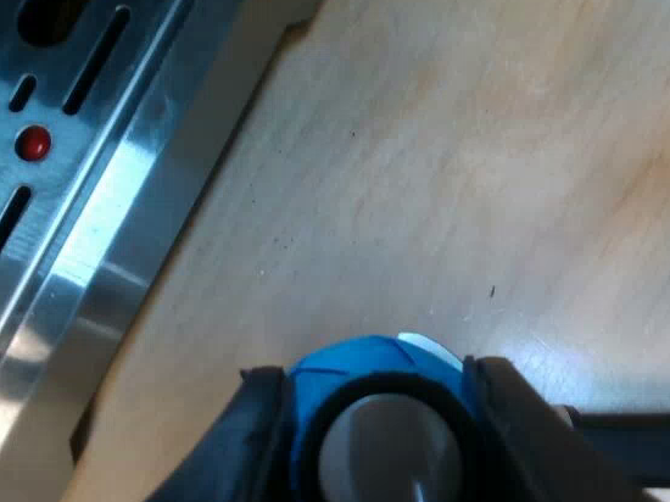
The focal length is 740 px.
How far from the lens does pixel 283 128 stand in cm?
27.4

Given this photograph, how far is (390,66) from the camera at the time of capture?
27.4cm

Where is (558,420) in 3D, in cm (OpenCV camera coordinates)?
(2.8, 2.1, 9.3)

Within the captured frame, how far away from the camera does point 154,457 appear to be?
257mm

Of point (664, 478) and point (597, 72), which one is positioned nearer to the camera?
point (664, 478)

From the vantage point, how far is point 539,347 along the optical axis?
24.9 centimetres

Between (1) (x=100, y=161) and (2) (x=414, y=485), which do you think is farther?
(1) (x=100, y=161)

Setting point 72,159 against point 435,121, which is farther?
point 435,121

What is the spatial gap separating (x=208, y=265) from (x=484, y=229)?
0.099 metres

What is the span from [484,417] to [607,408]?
159 millimetres

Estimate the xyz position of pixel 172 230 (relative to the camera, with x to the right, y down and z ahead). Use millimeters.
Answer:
(-52, -6, 240)

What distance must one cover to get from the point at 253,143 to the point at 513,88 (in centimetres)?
9.7

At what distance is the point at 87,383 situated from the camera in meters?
0.231

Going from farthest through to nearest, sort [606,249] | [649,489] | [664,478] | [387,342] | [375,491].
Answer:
[606,249]
[649,489]
[664,478]
[387,342]
[375,491]

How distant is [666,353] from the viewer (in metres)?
0.243

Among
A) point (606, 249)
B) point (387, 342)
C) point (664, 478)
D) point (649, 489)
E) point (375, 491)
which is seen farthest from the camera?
point (606, 249)

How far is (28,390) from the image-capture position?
213mm

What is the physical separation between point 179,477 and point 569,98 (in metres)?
0.221

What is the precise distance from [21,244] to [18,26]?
6.8 centimetres

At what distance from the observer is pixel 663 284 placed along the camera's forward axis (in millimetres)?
248

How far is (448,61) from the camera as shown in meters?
0.272

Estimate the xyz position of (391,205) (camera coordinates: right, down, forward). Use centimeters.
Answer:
(2.0, -1.6, 26.4)

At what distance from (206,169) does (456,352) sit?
0.341ft
